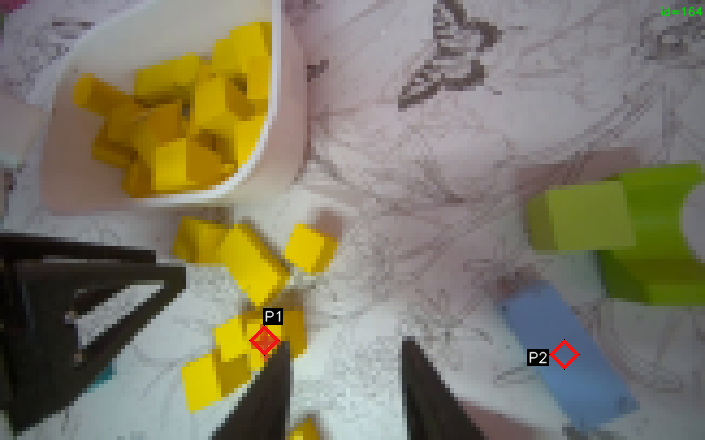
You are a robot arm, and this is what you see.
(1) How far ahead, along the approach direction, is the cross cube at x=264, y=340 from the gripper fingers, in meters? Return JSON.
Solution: {"estimate_m": 0.049}
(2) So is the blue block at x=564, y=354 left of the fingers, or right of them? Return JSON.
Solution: {"estimate": "right"}
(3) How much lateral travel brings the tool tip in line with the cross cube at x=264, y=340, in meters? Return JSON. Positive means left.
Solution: {"left_m": 0.054}
